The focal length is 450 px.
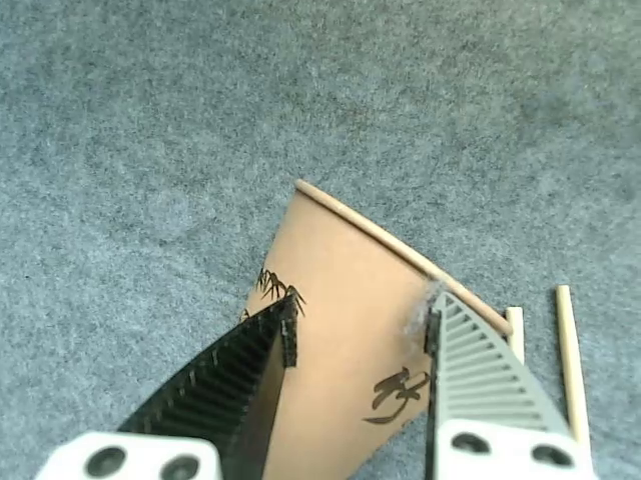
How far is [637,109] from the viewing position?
0.522ft

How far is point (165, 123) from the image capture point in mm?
199

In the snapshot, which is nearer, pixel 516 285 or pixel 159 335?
pixel 516 285

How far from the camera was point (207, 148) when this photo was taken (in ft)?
0.64

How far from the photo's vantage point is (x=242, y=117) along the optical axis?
0.19 metres

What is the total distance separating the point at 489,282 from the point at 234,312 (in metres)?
0.10

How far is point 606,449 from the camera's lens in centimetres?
15.6

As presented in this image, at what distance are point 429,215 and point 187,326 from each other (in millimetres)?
110

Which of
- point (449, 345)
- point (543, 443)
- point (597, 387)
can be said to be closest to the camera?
point (543, 443)

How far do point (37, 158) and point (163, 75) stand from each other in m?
0.07

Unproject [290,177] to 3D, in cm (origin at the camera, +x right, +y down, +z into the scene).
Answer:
(-1.2, -2.6, 18.6)

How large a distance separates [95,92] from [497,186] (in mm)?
179

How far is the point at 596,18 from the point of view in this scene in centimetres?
16.3

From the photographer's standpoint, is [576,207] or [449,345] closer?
[449,345]

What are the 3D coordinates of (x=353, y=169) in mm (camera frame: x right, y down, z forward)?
(13, -28, 180)

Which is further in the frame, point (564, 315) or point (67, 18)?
point (67, 18)

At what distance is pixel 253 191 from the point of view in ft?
0.62

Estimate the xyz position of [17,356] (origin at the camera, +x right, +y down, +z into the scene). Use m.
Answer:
(-0.140, 0.054, 0.211)

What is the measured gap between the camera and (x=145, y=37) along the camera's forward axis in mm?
203

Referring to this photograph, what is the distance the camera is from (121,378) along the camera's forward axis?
0.651 feet

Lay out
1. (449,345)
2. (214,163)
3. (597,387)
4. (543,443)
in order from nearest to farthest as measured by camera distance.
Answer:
(543,443), (449,345), (597,387), (214,163)

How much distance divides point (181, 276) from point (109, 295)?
0.117 feet

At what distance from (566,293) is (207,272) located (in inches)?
5.43
